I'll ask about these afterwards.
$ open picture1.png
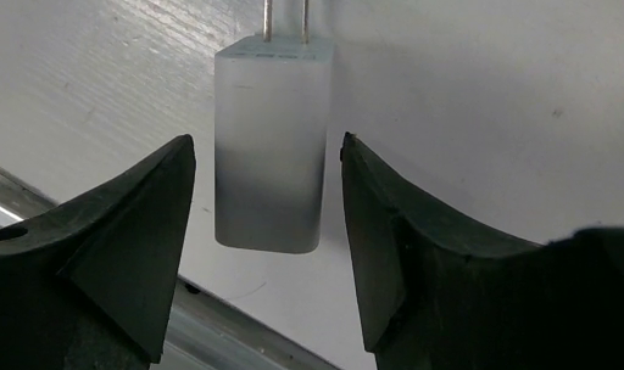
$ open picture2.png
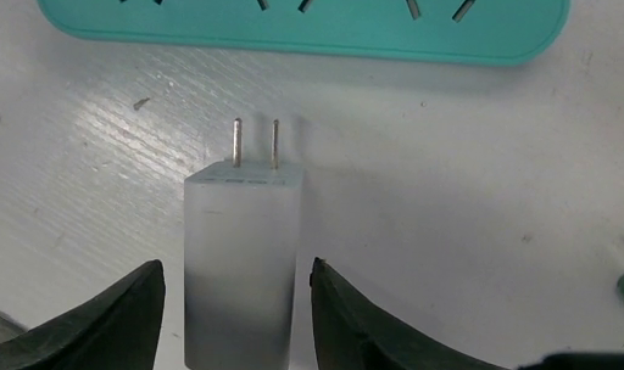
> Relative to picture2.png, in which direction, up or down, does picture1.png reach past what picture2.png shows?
Down.
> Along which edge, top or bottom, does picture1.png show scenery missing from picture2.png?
Bottom.
